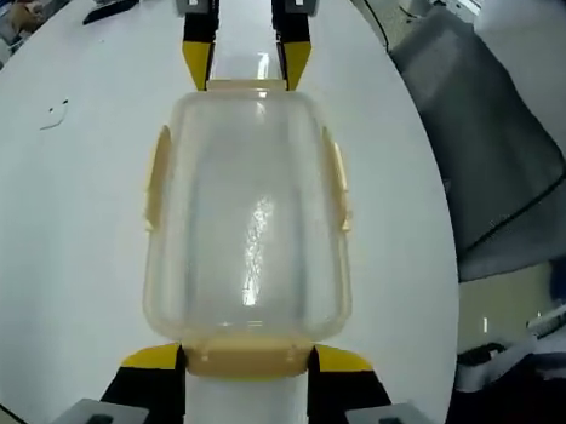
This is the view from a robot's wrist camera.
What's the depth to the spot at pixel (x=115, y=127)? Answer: 27.5 cm
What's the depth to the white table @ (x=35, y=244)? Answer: 20.3 cm
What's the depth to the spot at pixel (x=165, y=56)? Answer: 34.2 cm
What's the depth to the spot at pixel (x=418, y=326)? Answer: 22.8 cm
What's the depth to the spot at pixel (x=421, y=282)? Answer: 24.7 cm
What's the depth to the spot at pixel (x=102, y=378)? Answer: 16.6 cm
